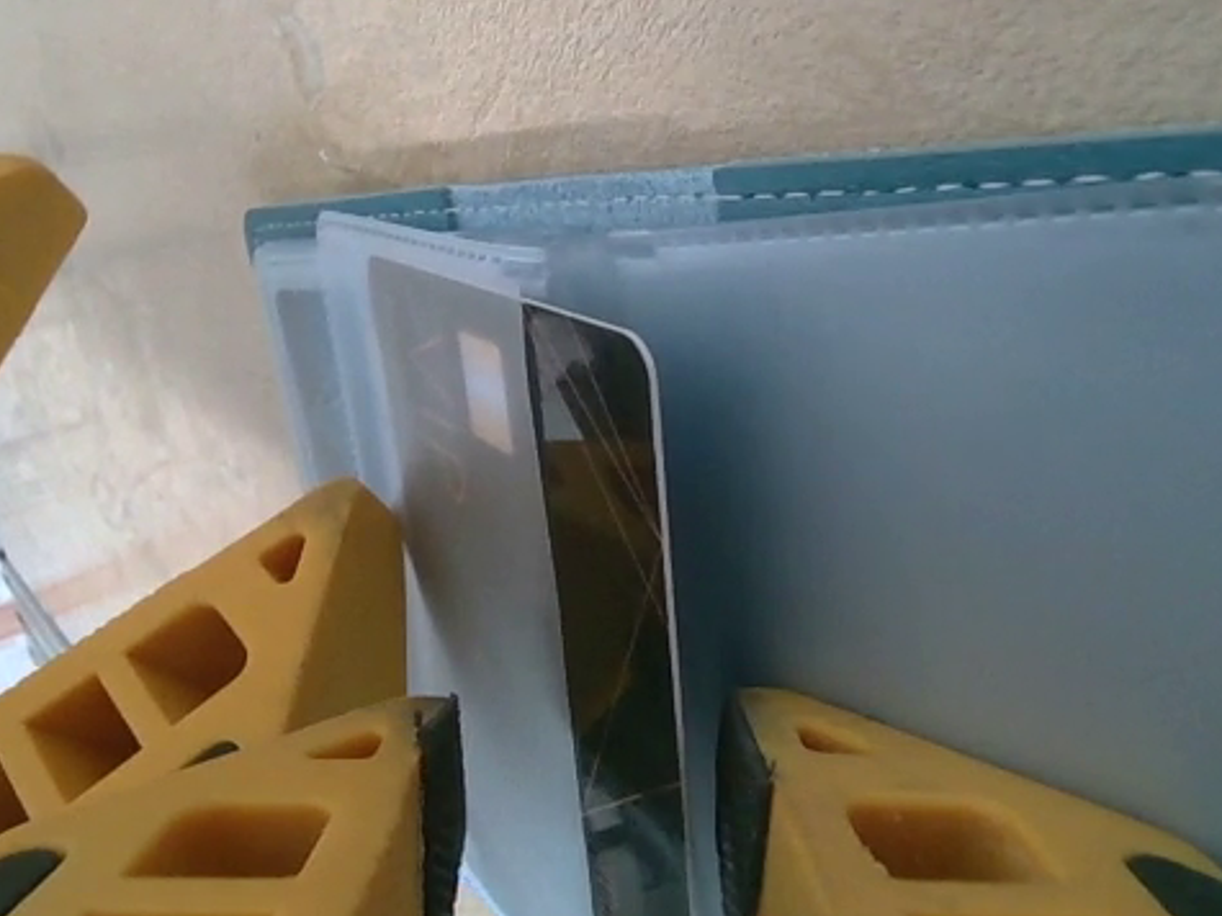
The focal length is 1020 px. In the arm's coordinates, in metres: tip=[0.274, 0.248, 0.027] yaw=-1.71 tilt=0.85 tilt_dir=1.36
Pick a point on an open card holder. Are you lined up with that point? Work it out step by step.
Open card holder: at (1004, 533)
Spot straight below the gripper: (619, 720)
Error right in the picture ≈ 0.030 m
Error up in the picture ≈ 0.032 m
Picture right, in the arm's axes = (cos(yaw), sin(yaw)) = (cos(-1.71), sin(-1.71)) = (-0.139, -0.990)
Picture up, in the arm's axes = (-sin(yaw), cos(yaw)) = (0.990, -0.139)
Move = error right × picture right + error up × picture up = 0.030 × (-0.139, -0.990) + 0.032 × (0.990, -0.139) = (0.028, -0.034) m
Goal = tip + move = (0.274, 0.248) + (0.028, -0.034) = (0.302, 0.214) m
Length of the move = √(0.028² + (-0.034)²) = 0.044 m
Lined up (within 0.02 m)? 0.044 ≥ 0.02, so no
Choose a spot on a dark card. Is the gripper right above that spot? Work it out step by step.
Dark card: at (608, 533)
Spot straight below the gripper: (619, 720)
Error right in the picture ≈ -0.001 m
Error up in the picture ≈ 0.020 m
Picture right, in the arm's axes = (cos(yaw), sin(yaw)) = (cos(-1.71), sin(-1.71)) = (-0.139, -0.990)
Picture up, in the arm's axes = (-sin(yaw), cos(yaw)) = (0.990, -0.139)
Move = error right × picture right + error up × picture up = -0.001 × (-0.139, -0.990) + 0.020 × (0.990, -0.139) = (0.020, -0.002) m
Goal = tip + move = (0.274, 0.248) + (0.020, -0.002) = (0.294, 0.246) m
Length of the move = √(0.020² + (-0.002)²) = 0.02010 m
Lined up (within 0.02 m)? 0.02010 ≥ 0.02, so no
